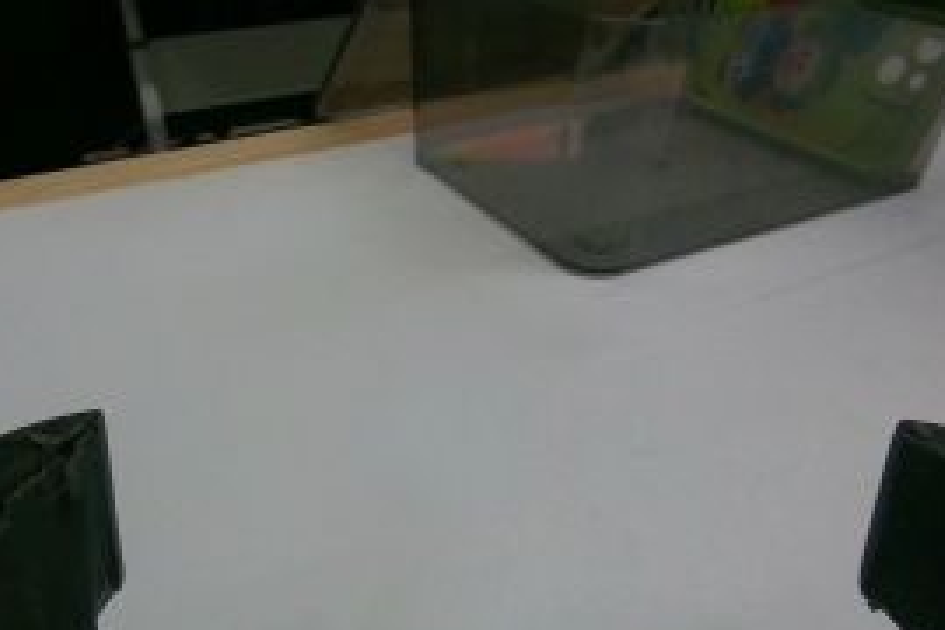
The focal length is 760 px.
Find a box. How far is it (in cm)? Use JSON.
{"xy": [652, 127], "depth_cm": 28.0}
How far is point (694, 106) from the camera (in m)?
0.283
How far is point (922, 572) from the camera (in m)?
0.079
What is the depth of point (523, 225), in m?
0.341
